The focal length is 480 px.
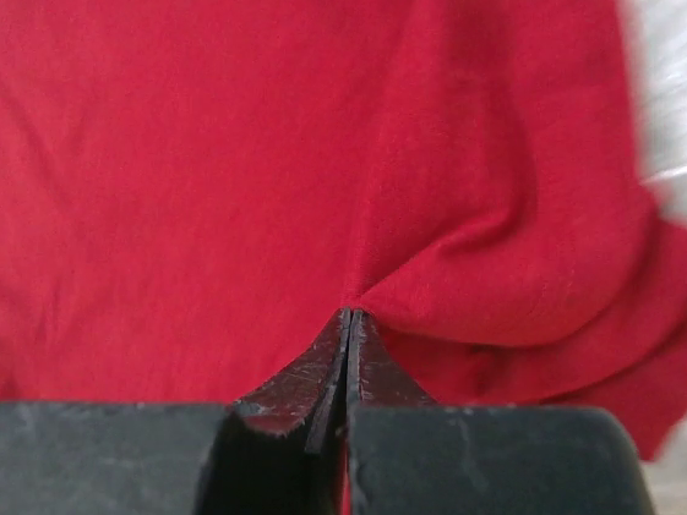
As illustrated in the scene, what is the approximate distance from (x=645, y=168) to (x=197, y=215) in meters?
0.209

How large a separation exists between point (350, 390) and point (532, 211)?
0.376ft

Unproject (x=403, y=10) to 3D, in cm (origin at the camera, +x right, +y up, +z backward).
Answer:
(2.6, 10.5, -20.3)

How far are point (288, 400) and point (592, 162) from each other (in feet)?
0.468

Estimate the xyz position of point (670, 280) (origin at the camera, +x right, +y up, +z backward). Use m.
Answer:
(0.114, -0.008, -0.160)

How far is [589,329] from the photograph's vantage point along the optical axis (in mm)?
171

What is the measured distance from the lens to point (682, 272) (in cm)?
15.9

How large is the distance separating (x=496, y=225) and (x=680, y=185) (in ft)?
0.224

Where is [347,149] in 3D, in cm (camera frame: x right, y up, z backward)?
(0.2, 4.8, -21.6)

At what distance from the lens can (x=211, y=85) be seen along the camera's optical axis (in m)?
0.250

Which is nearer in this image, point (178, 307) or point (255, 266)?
point (255, 266)

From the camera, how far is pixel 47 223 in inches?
12.19

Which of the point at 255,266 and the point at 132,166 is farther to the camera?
the point at 132,166

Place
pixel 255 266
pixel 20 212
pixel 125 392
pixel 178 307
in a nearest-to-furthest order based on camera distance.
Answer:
pixel 255 266
pixel 178 307
pixel 125 392
pixel 20 212

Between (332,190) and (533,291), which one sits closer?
(533,291)

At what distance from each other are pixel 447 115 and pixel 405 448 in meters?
0.165

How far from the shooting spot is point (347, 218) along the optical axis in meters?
0.219

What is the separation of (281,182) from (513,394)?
0.462ft

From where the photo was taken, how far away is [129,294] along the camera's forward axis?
0.286 metres

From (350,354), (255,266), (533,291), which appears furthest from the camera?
(255,266)

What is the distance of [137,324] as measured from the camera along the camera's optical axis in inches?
11.22

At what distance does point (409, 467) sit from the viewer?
3.1cm

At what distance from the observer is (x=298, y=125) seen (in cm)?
22.7
